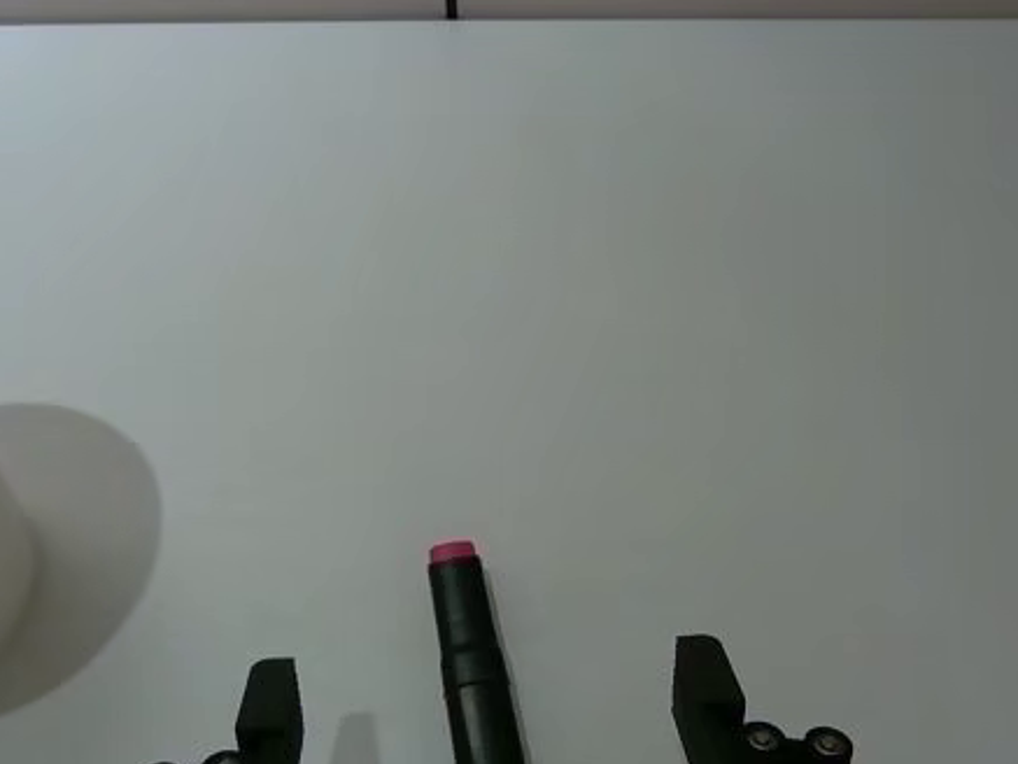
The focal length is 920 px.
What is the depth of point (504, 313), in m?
0.295
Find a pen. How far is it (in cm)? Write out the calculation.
Pixel: (483, 720)
Opposite edges: (447, 711), (511, 698)
Span in the image = √((511 − 447)² + (711 − 698)²) = 65 px
Physical span ≈ 1.5 cm
Depth = focal length × physical span ÷ span in the image = 920 × 1.5 ÷ 65 = 21.2 cm
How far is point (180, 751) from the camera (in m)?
0.226
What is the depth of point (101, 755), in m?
0.226
